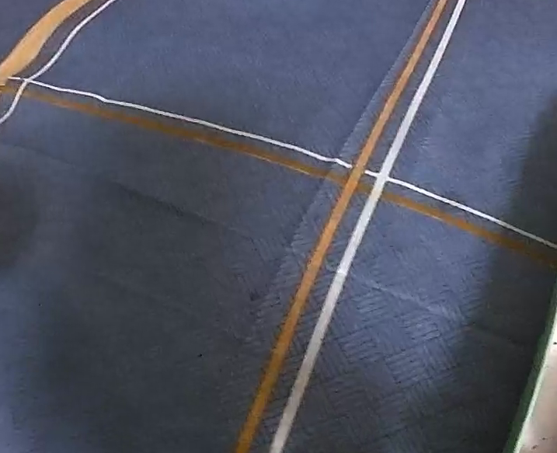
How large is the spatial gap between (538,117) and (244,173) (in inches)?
5.05

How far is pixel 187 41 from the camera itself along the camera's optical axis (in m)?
0.23

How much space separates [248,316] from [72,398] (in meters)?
0.07

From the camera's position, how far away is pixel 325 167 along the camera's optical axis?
0.583 ft

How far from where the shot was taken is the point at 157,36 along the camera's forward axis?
0.779 feet

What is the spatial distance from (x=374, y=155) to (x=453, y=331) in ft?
0.24

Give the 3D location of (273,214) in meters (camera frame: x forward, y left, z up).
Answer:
(0.168, 0.002, 0.004)

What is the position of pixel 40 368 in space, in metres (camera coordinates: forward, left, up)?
(0.147, 0.084, -0.044)

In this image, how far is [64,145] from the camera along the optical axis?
0.20m

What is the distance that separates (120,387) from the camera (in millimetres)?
140

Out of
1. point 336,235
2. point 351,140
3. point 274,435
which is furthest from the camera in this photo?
point 351,140

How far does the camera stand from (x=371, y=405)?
0.13 m

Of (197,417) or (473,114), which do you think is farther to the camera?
(473,114)

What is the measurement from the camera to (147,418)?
134 mm

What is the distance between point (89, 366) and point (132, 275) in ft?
0.11

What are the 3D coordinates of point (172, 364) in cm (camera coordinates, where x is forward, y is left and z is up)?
(14.3, 3.4, -4.2)

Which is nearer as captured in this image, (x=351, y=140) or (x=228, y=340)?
(x=228, y=340)

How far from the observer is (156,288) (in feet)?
0.52

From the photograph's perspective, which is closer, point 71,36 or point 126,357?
point 126,357

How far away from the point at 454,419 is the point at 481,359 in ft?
0.07

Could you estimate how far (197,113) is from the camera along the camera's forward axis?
20.0 cm

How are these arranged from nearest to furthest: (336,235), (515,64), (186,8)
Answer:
(336,235)
(515,64)
(186,8)

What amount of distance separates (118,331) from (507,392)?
5.02 inches
